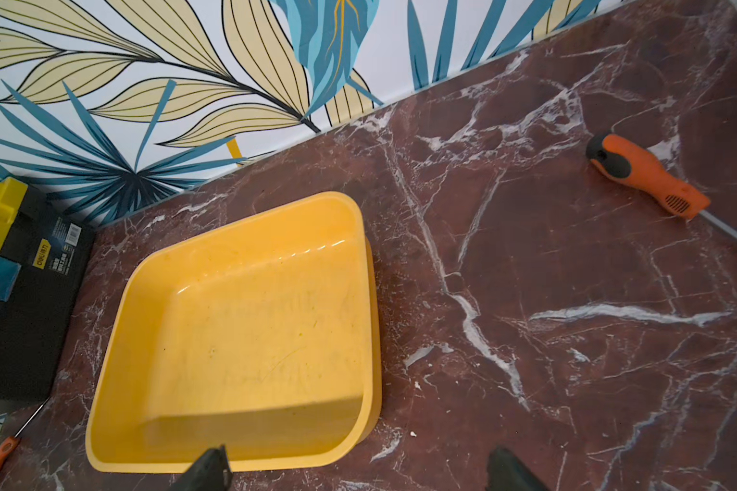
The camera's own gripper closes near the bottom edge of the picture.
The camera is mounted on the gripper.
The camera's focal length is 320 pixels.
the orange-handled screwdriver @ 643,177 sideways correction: Right by 25 cm.
